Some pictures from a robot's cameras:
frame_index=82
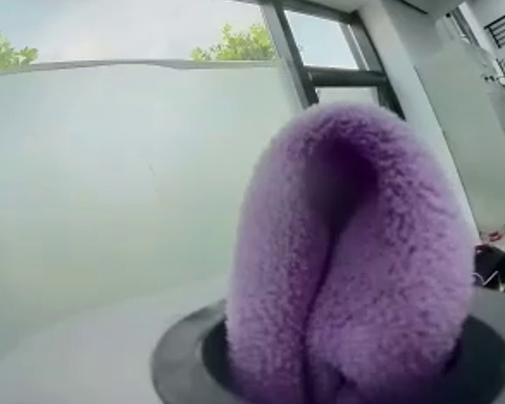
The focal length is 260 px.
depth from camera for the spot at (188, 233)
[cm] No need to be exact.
113 centimeters
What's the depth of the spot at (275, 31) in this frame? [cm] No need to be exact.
146 centimeters
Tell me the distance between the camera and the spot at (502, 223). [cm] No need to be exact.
133 centimeters
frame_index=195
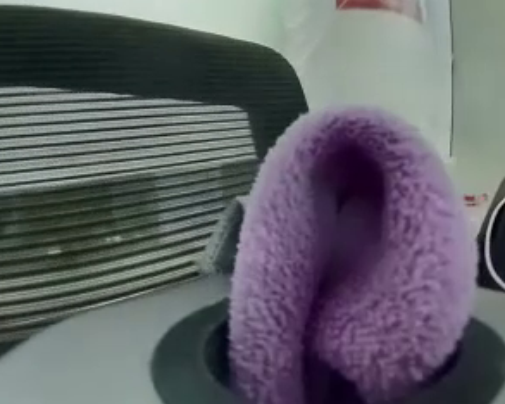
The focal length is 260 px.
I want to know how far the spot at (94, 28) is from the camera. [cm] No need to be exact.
11 centimeters
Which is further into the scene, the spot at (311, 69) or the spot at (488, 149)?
the spot at (488, 149)
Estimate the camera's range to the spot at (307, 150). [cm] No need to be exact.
6 centimeters
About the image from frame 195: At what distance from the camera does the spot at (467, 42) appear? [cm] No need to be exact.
97 centimeters
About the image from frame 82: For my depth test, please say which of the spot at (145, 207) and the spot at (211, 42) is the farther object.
the spot at (211, 42)
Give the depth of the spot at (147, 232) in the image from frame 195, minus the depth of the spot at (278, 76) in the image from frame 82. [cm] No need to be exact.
-133 centimeters
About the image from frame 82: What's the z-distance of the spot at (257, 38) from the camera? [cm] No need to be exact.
146 centimeters
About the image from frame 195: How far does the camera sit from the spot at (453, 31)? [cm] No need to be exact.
101 centimeters
